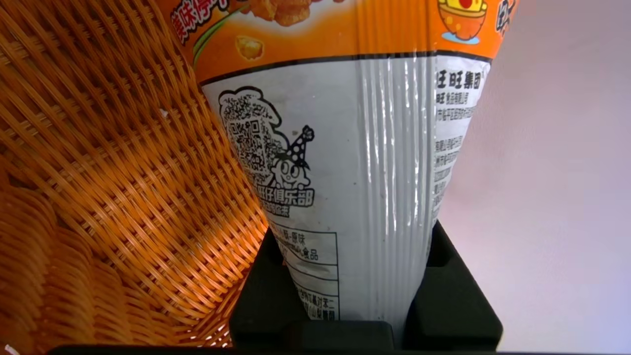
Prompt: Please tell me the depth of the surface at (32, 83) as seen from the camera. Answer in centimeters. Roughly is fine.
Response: 13 centimeters.

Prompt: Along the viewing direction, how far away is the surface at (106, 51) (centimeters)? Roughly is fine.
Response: 15 centimeters.

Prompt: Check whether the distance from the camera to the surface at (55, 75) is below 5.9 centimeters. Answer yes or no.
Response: No.

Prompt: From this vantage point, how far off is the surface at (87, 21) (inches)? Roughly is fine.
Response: 5 inches.

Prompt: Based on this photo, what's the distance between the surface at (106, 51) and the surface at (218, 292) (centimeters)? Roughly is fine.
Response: 16 centimeters.

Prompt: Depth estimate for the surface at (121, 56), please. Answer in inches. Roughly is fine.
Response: 6 inches.

